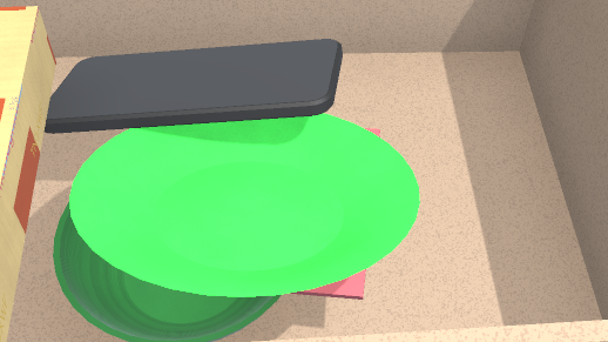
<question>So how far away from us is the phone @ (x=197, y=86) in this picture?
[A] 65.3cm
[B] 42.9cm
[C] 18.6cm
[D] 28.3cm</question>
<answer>B</answer>
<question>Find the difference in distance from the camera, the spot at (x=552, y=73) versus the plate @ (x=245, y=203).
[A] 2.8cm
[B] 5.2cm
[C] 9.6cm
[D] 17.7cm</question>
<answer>C</answer>
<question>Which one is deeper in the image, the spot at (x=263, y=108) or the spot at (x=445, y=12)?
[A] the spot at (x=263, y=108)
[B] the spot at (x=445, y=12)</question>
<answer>B</answer>
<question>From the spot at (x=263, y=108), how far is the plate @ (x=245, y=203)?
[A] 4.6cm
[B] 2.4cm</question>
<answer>A</answer>
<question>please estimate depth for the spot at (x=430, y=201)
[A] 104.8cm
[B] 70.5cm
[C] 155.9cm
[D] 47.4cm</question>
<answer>D</answer>
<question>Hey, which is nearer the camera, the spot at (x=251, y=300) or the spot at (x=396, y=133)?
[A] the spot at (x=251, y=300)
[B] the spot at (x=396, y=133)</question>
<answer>A</answer>
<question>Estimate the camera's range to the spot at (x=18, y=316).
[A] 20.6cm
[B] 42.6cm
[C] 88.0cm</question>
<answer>B</answer>
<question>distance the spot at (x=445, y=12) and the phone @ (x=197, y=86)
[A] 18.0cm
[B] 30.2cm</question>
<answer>A</answer>
